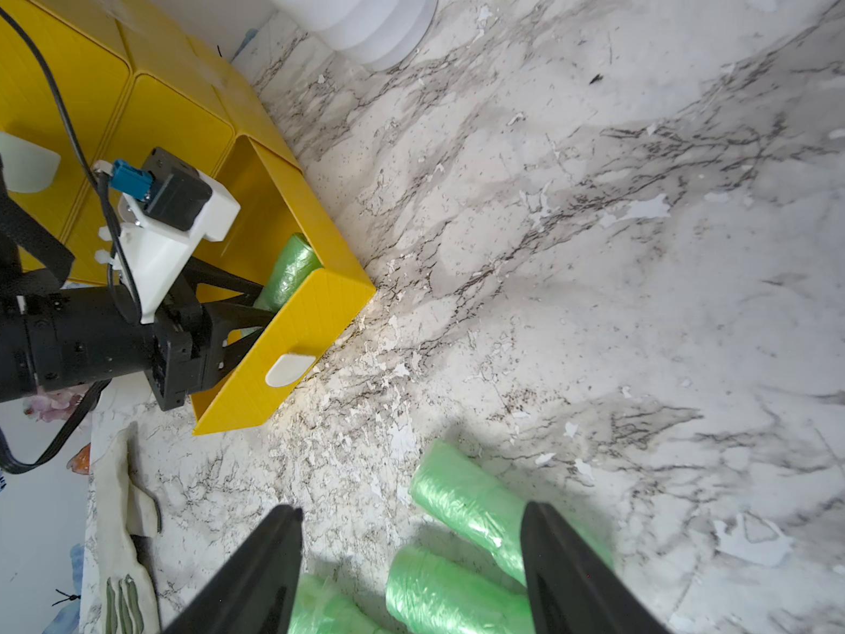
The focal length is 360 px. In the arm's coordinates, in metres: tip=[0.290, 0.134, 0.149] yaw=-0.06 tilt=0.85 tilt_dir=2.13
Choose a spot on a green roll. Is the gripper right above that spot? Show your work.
Green roll: pixel (454, 608)
Where the gripper would land: (541, 457)
Error right in the image ≈ -0.044 m
Error up in the image ≈ -0.074 m
Image right, in the arm's axes = (cos(yaw), sin(yaw)) = (cos(-0.06), sin(-0.06)) = (0.998, -0.060)
Image up, in the arm's axes = (-sin(yaw), cos(yaw)) = (0.060, 0.998)
Move = error right × image right + error up × image up = -0.044 × (0.998, -0.060) + (-0.074) × (0.060, 0.998) = (-0.048, -0.071) m
New position = tip + move = (0.290, 0.134) + (-0.048, -0.071) = (0.242, 0.063) m
Length of the move = √((-0.048)² + (-0.071)²) = 0.086 m
Lined up (within 0.02 m)? 0.086 ≥ 0.02, so no
